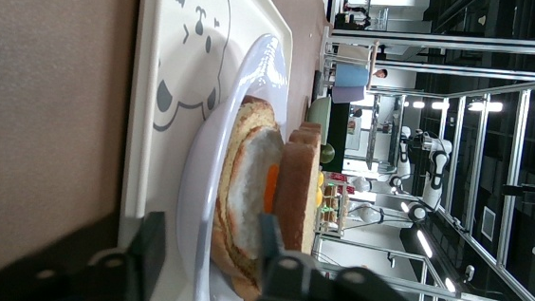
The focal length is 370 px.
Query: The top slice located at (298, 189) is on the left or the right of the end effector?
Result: Looks like right.
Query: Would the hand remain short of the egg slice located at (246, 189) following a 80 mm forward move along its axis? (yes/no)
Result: No.
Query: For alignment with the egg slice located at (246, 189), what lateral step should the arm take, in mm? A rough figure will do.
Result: Best guess: 17 mm to the right.
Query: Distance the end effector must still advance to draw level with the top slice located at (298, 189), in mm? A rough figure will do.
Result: Around 42 mm forward.
